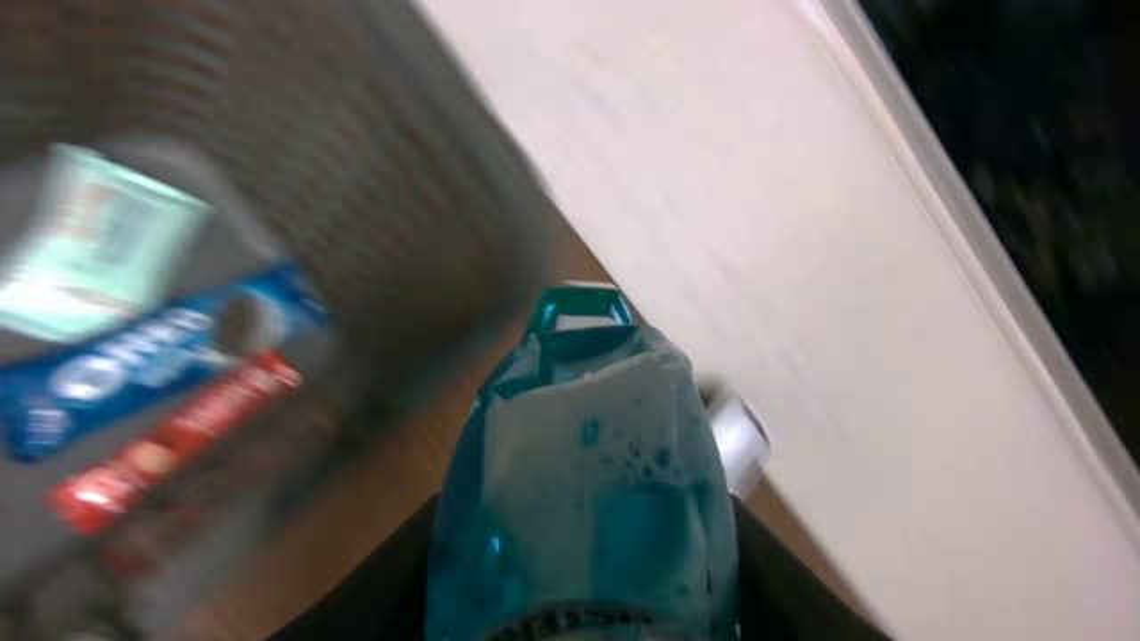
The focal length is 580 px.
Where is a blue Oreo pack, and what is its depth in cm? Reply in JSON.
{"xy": [73, 390], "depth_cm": 34.7}
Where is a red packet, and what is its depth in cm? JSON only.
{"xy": [104, 490], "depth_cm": 35.6}
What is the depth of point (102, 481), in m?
0.357
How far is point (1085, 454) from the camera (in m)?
0.574
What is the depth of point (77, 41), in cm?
33.3
